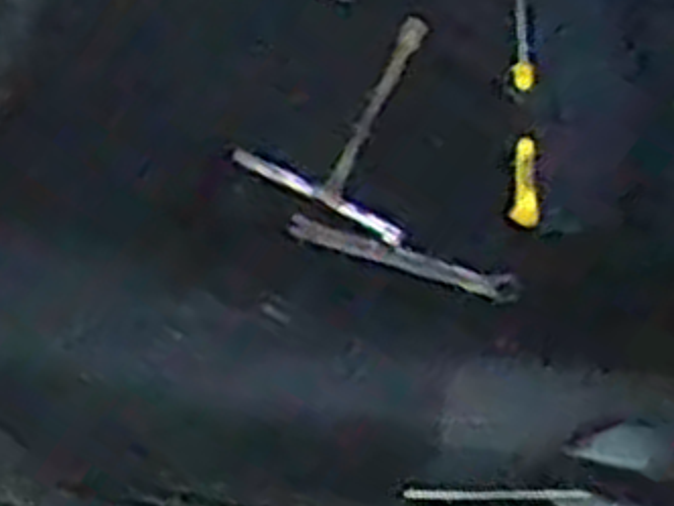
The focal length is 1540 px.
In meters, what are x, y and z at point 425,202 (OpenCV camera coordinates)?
(0.058, -0.033, 1.003)

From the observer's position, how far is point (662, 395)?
0.937m

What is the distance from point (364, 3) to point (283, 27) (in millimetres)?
57

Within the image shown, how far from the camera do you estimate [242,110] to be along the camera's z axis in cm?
98.1

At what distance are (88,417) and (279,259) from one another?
0.694 feet

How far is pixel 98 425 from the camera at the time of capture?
42.29 inches

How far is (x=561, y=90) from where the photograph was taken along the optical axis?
103.0cm

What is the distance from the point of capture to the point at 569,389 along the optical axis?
939mm

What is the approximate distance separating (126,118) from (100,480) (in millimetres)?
287

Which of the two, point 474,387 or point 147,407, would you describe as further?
point 147,407

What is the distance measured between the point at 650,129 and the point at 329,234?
0.757 ft

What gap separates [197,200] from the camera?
0.956 metres

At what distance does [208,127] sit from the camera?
974mm

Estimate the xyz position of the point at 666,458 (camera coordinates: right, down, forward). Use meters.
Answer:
(0.200, 0.125, 0.925)

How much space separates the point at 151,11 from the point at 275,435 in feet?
0.942

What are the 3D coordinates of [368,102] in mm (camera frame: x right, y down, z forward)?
(21, -99, 1009)

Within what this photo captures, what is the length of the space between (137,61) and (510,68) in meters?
0.245

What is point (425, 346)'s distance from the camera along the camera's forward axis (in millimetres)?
942

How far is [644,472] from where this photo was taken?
0.932 meters
